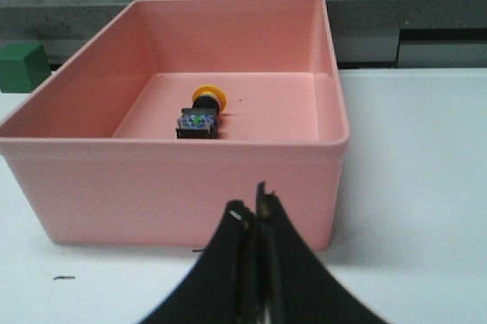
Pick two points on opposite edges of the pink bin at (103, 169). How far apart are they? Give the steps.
True size ≈ 23.8 cm
Edges: (9, 115), (348, 123)
Apparent size = √((348 - 9)² + (123 - 115)²) = 339 px
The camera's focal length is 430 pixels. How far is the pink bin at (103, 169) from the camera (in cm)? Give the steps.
Depth = focal length × true size / apparent size = 430 × 23.8 / 339 = 30.2 cm
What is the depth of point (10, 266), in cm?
32.5
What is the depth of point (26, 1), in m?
0.598
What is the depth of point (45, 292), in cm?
30.3
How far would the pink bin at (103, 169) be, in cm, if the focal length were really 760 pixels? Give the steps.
Depth = focal length × true size / apparent size = 760 × 23.8 / 339 = 53.4 cm
